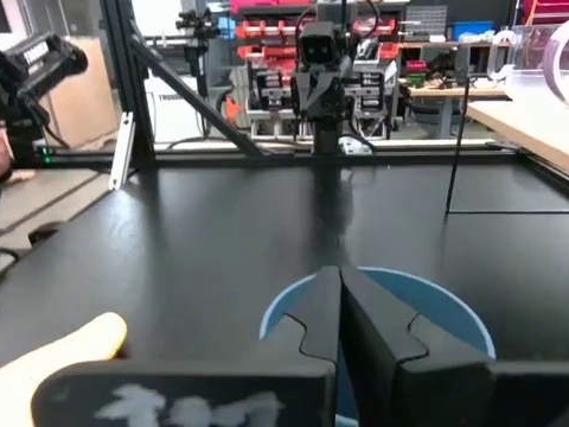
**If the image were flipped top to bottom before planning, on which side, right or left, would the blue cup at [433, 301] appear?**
Right

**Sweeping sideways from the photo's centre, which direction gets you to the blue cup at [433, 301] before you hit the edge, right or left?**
Right

